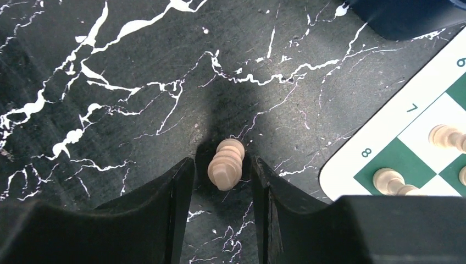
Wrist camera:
left or right of the jaws: the small cream pawn at pixel 387,180
Tell me briefly. I'm going with right.
